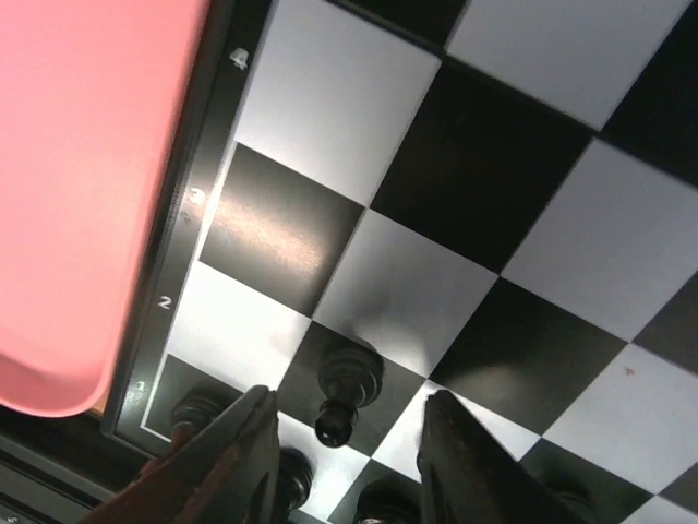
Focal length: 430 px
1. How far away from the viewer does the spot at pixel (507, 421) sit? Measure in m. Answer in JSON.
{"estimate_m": 0.10}
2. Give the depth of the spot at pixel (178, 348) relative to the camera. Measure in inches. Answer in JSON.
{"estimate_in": 5}
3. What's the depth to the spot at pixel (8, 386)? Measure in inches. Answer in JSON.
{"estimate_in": 6}
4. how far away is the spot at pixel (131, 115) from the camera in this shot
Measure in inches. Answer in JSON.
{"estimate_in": 4}
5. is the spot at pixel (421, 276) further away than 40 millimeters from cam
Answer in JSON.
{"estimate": true}
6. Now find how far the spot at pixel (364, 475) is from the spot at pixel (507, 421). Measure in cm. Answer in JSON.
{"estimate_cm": 4}
